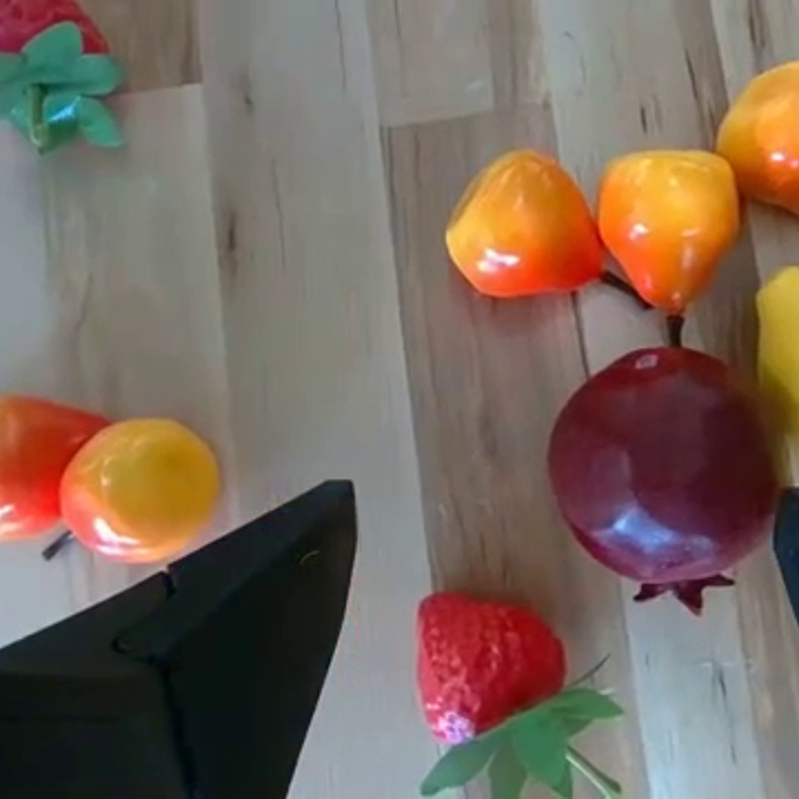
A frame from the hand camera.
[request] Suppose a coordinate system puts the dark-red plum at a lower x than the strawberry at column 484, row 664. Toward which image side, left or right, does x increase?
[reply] left
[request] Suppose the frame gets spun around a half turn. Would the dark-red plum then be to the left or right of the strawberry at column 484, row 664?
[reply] left
